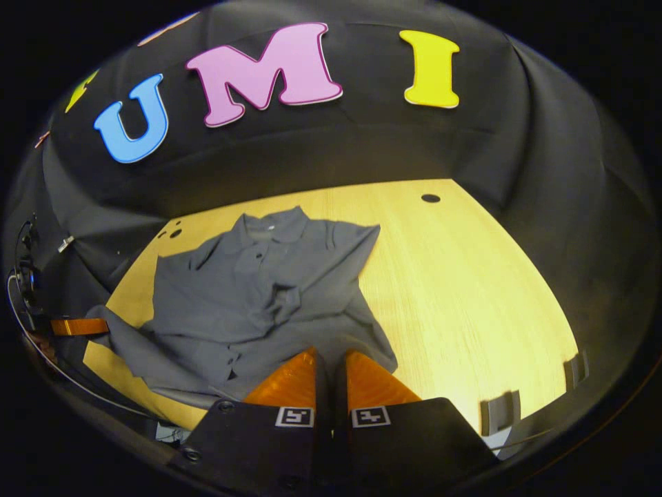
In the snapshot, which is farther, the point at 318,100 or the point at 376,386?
the point at 318,100

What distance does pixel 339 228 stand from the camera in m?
0.43

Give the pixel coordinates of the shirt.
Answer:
(269, 290)

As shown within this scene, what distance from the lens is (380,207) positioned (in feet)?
1.75

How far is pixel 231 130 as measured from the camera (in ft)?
1.51

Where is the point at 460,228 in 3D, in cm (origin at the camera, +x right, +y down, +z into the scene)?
(28.1, -5.2, 42.0)

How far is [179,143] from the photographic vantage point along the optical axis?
1.481 feet

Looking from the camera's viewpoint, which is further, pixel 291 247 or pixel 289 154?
pixel 289 154

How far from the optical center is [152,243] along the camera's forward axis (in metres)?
0.63

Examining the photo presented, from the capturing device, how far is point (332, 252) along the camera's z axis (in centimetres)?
38.5

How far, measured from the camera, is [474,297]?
28.6 centimetres

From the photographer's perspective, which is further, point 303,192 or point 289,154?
point 303,192

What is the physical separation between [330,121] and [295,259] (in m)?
0.40

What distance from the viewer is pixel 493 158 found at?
50.5 centimetres

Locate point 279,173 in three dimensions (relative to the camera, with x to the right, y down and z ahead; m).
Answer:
(-0.150, -0.252, 0.606)

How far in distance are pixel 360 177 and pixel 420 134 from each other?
23.7cm

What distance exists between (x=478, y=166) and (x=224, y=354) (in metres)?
0.84

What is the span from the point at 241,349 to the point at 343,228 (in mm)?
306
